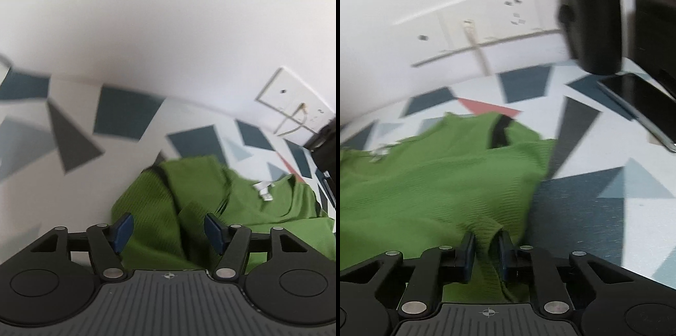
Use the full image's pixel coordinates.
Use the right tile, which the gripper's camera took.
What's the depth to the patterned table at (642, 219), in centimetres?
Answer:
roughly 19 centimetres
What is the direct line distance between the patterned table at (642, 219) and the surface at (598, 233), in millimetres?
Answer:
roughly 46 millimetres
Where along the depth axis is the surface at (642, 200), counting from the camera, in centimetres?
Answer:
roughly 20 centimetres
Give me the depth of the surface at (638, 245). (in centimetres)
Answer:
roughly 18 centimetres
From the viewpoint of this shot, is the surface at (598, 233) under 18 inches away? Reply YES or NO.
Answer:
YES
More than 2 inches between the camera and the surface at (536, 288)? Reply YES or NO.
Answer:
YES
